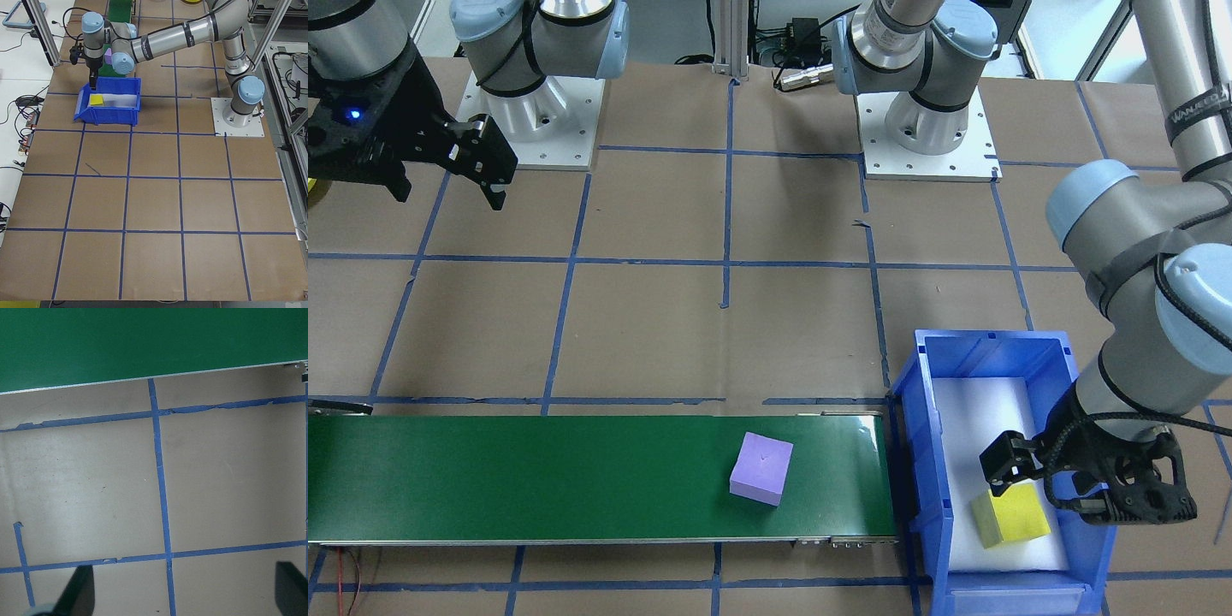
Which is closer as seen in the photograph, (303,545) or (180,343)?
(180,343)

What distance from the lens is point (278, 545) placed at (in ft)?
1.654

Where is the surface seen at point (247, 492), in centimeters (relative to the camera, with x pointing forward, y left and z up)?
(48.8, -15.5, -5.1)

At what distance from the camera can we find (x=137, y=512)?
0.498m

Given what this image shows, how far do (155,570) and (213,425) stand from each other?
26.8cm

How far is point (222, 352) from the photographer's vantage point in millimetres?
377

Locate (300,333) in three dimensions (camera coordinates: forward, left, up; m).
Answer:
(0.372, -0.187, 0.164)

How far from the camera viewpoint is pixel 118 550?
1.675ft

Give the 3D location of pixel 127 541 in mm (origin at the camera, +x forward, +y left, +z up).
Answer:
(507, 45, -135)

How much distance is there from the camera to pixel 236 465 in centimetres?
48.0

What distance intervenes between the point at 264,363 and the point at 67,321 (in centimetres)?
25.6

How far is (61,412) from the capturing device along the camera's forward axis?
18.50 inches

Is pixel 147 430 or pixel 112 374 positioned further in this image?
pixel 147 430

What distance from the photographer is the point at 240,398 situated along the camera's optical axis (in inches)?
18.15

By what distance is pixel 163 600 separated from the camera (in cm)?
52.6

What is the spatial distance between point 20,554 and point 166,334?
42.8 centimetres

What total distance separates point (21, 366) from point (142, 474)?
0.231 meters

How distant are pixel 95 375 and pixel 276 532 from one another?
15.11 inches

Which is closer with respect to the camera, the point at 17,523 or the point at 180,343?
the point at 180,343

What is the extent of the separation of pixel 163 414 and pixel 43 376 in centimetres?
18.1

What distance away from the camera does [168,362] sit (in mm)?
379
